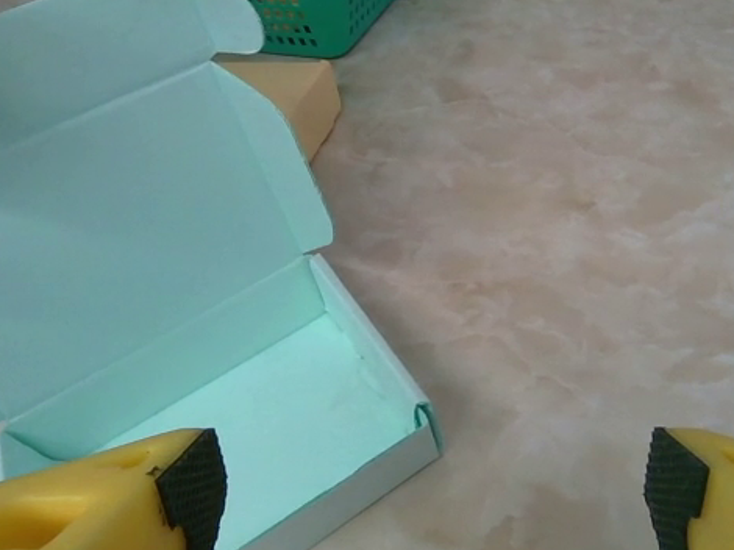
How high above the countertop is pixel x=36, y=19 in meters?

0.175

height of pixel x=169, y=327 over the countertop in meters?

0.046

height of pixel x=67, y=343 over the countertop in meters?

0.065

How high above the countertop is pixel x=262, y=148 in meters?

0.103

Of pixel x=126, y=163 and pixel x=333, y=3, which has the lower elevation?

pixel x=333, y=3

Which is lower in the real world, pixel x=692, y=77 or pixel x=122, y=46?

pixel x=692, y=77

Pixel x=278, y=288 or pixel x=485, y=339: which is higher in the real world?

pixel x=278, y=288

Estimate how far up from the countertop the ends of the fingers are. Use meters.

0.163

